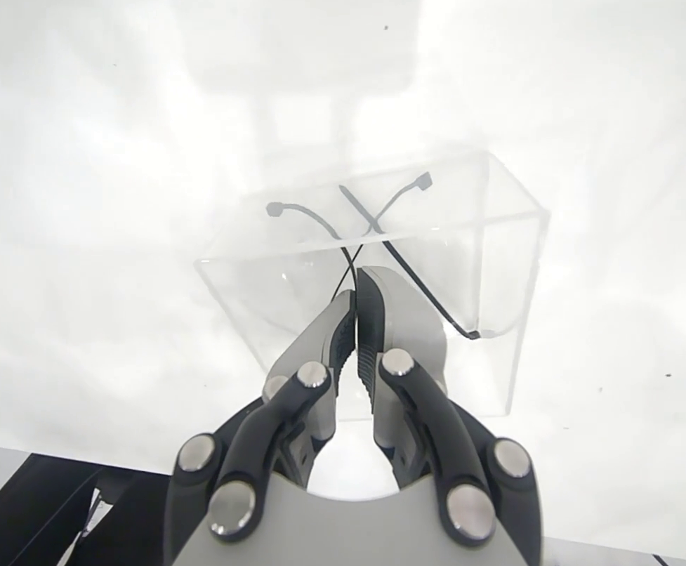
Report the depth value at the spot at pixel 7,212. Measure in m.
0.135 meters.

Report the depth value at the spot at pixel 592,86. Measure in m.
0.088 meters.

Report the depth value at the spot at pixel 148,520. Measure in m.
0.683 meters.

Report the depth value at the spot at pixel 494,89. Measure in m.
0.091 meters.

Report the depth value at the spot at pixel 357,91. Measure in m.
0.095 meters.

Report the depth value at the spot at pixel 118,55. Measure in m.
0.096 meters.

